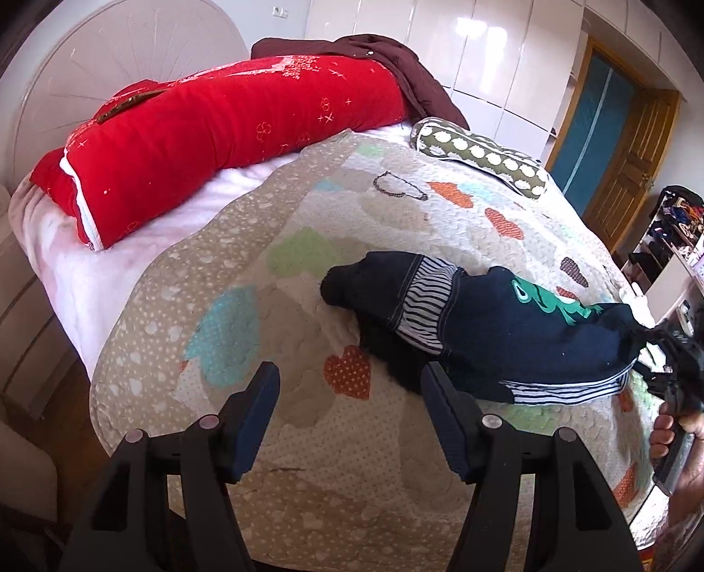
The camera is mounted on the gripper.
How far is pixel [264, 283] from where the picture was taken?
About 26 centimetres.

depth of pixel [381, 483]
About 16 centimetres.

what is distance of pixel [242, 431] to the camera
About 7 centimetres.

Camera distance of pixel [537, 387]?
About 20 centimetres.

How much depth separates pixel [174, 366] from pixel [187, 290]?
About 4 centimetres.

